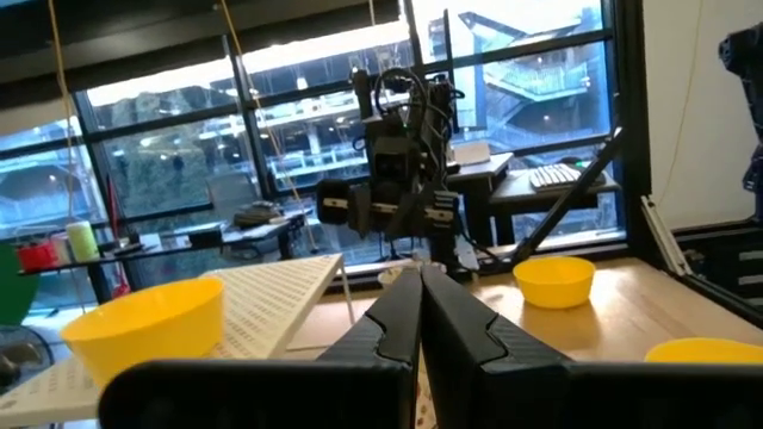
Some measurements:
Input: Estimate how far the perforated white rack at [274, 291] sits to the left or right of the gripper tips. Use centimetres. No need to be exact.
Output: left by 14 centimetres
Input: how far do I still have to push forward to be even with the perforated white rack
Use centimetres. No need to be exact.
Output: about 29 centimetres
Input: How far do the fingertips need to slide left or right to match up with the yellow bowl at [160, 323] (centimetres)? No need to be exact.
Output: left by 17 centimetres
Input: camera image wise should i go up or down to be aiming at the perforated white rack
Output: down
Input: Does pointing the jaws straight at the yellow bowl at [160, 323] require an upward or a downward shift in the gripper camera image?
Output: down
